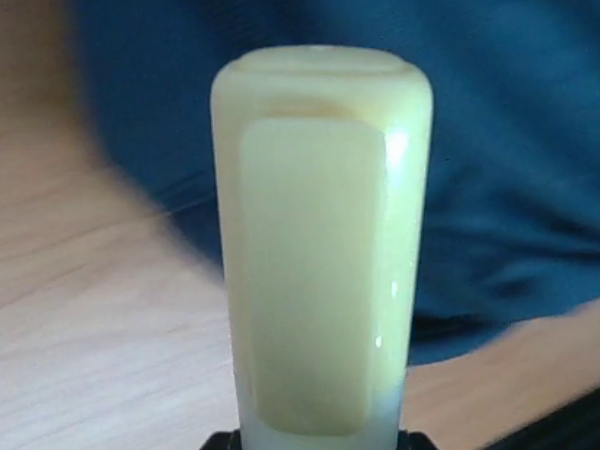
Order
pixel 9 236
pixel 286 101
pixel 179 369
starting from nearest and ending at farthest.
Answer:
pixel 286 101
pixel 9 236
pixel 179 369

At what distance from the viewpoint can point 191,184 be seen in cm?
20.0

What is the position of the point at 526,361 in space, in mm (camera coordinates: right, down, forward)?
(130, 78, 317)

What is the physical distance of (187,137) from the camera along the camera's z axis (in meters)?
0.20

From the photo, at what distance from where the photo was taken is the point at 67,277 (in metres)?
0.19

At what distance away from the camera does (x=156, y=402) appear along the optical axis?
20.8 centimetres

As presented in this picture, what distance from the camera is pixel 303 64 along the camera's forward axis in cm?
6.9

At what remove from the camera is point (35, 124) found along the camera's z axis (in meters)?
0.18

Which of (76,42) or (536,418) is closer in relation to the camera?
(76,42)

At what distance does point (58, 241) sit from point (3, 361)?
4.2 cm

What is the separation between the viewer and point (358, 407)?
0.08 m

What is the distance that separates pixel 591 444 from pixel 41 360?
13.09 inches

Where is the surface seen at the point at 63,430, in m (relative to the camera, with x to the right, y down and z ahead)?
(-0.081, 0.070, 0.193)

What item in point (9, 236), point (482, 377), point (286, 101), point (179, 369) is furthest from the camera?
point (482, 377)

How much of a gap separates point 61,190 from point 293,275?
136mm

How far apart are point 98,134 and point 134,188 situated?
0.83 inches

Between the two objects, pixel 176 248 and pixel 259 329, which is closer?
pixel 259 329

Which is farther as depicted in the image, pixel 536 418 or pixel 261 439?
pixel 536 418

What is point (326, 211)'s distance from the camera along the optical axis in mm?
70

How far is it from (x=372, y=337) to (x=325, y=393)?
11mm

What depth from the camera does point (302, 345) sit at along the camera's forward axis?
0.08 metres

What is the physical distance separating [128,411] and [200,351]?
0.03m

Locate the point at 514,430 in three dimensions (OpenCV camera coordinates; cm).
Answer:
(12.5, 11.9, 31.9)
